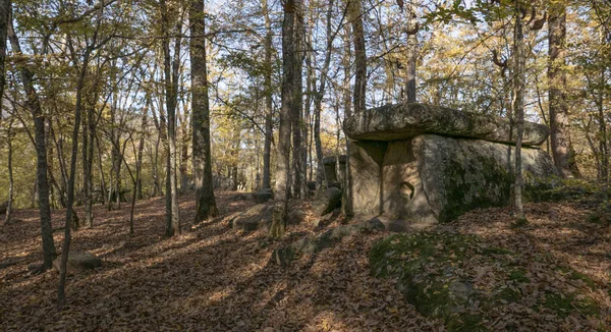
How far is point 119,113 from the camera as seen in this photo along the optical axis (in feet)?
53.4

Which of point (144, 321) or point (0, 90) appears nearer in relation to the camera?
point (0, 90)

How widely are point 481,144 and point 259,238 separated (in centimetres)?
645

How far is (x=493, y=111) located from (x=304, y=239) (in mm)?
11964

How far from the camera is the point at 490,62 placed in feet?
51.9

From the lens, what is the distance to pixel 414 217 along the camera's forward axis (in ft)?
26.9

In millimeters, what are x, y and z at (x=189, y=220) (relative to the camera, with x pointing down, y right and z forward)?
(1881, -3990, 11430)

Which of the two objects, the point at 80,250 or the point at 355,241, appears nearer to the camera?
the point at 355,241

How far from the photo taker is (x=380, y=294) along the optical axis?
4.83 m

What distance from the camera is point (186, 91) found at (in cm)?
827

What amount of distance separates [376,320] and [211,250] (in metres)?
5.15

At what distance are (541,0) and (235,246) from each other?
27.0ft

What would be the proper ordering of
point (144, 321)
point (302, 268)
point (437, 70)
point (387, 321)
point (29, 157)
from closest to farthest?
point (387, 321) → point (144, 321) → point (302, 268) → point (437, 70) → point (29, 157)

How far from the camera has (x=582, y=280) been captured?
3965 millimetres

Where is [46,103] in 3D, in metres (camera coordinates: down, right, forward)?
(-1.48, -6.12, 7.82)

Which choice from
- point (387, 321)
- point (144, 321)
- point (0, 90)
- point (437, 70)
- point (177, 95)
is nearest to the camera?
point (0, 90)

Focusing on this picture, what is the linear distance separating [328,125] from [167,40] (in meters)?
23.2

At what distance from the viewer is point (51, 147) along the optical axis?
14609 millimetres

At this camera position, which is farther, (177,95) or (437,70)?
(437,70)

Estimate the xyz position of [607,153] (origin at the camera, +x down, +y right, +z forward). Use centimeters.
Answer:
(-19, 459, 503)

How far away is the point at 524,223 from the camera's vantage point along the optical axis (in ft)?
21.4

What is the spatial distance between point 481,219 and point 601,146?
2.72 m

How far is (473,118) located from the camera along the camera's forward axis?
8.59m
